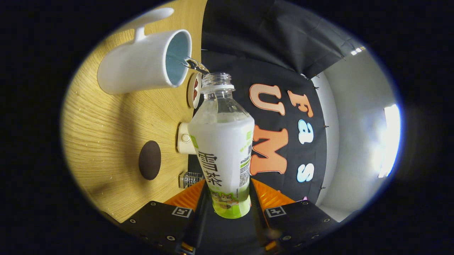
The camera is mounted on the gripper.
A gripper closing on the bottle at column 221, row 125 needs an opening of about 4.6 cm.
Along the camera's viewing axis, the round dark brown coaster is 21.9 cm out.
